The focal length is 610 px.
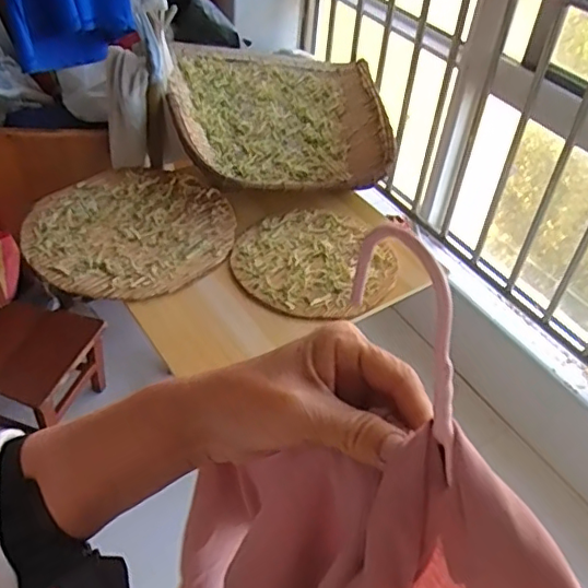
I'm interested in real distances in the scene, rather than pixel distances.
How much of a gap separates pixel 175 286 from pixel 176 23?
71.9cm

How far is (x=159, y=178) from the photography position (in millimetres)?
1572

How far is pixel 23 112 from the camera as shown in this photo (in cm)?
162.1

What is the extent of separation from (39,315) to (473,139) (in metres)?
1.247

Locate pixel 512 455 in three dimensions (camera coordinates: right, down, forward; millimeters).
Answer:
(611, 451, 1718)

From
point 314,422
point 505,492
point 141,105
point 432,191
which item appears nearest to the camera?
point 505,492

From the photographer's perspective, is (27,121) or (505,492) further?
(27,121)

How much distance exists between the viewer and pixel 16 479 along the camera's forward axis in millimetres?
330

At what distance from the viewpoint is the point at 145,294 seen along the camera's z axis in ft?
4.306

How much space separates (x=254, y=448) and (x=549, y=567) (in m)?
0.143

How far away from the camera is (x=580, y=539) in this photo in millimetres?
1602

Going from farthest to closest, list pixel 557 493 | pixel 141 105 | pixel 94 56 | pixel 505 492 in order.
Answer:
pixel 557 493
pixel 141 105
pixel 94 56
pixel 505 492

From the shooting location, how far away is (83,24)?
121.4 centimetres

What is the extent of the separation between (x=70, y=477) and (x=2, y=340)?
1387mm

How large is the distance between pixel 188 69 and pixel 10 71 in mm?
508

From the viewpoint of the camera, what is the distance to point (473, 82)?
5.115ft

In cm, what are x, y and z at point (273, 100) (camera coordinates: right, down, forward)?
(-5.7, -54.6, 170.2)

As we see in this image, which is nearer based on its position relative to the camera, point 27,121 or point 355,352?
point 355,352

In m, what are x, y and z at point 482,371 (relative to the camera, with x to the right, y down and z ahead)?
(0.537, 0.219, 1.740)

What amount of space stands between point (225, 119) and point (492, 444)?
46.16 inches

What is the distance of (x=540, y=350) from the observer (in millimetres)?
1616

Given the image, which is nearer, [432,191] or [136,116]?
[136,116]

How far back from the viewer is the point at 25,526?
12.68 inches
